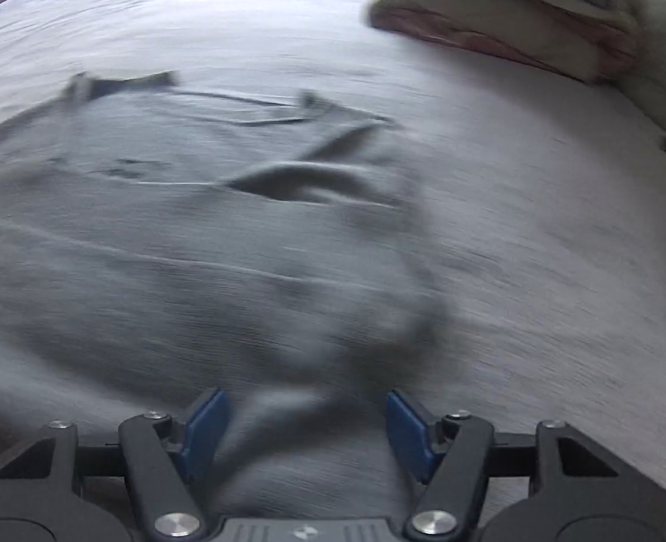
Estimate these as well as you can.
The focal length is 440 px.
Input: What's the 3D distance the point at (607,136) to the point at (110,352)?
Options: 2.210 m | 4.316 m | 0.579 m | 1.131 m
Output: 0.579 m
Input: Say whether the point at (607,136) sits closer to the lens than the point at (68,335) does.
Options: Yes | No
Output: No
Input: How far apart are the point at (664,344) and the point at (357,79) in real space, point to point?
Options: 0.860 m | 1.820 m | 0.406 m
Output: 0.406 m
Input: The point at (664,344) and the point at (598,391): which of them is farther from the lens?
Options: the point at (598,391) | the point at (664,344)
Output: the point at (664,344)
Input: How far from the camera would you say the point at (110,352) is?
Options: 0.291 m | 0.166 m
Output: 0.166 m
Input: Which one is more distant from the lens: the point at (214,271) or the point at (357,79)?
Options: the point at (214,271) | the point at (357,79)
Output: the point at (357,79)
